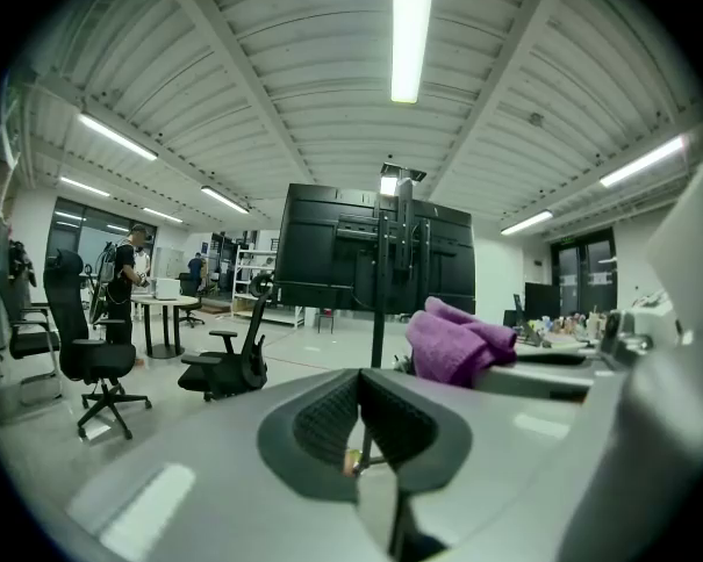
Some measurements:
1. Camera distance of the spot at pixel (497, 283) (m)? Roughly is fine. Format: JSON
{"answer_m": 3.07}
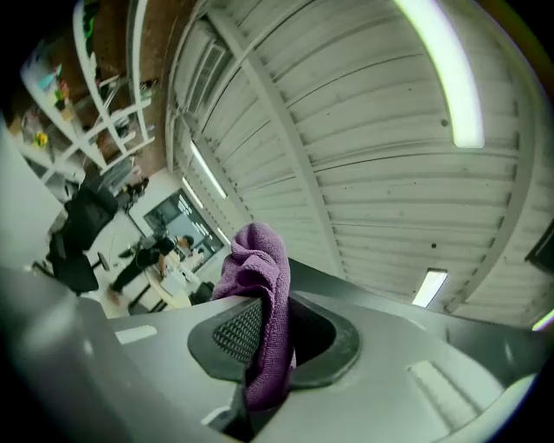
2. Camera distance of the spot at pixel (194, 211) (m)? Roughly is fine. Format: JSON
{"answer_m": 4.09}
